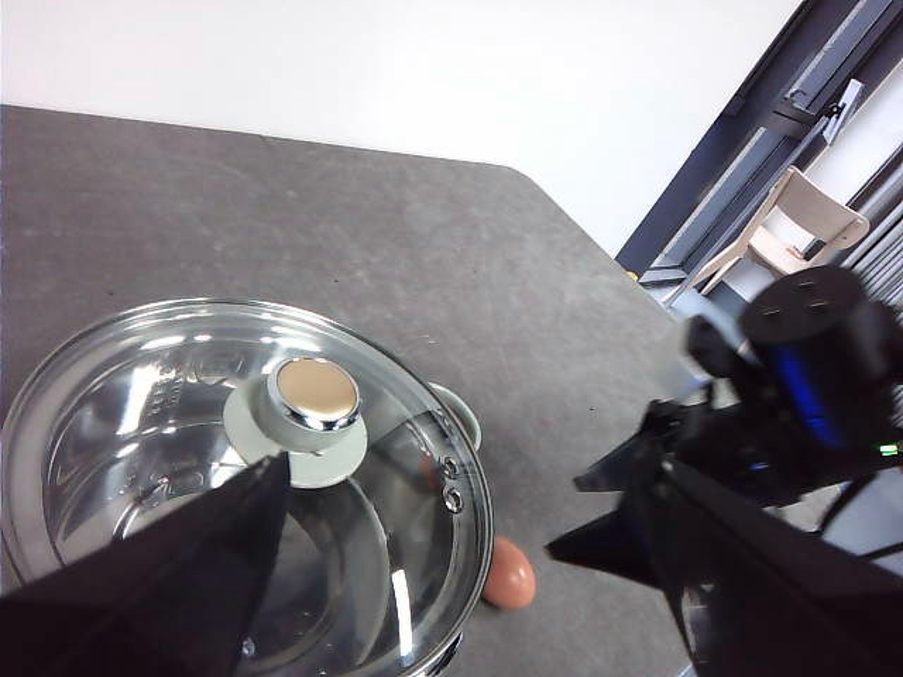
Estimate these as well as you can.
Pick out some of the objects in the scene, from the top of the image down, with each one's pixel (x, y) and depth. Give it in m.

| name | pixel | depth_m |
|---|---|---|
| glass pot lid | [385, 543] | 0.411 |
| red egg-shaped object | [511, 581] | 0.475 |

